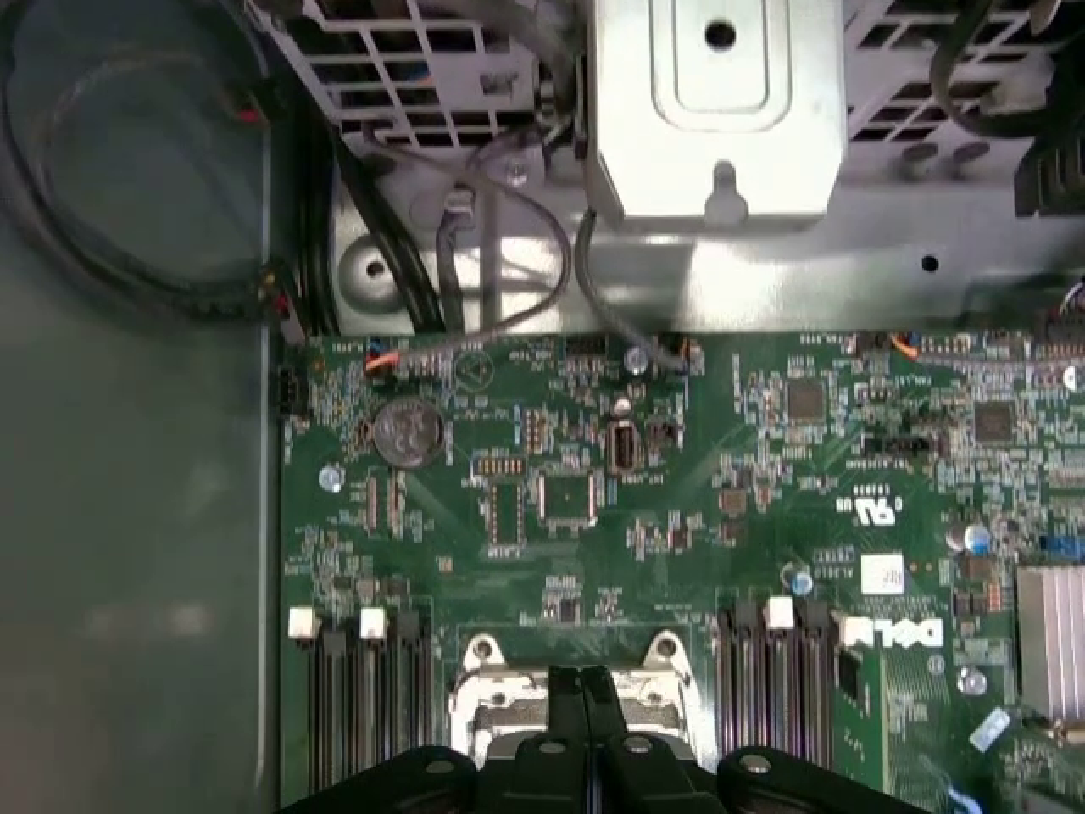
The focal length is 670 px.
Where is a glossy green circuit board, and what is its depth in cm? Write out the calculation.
Position in the image: (582, 507)
Opposite edges: (283, 574), (1012, 574)
Size in the image = 1012 - 283 = 729 px
Actual size ≈ 22.4 cm
Distance from the camera = focal length · actual size / size in the image = 670 · 22.4 / 729 = 20.6 cm
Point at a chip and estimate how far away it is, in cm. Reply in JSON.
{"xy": [804, 390], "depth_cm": 20.6}
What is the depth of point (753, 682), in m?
0.200
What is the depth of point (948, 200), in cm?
22.3
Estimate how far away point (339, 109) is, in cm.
19.2
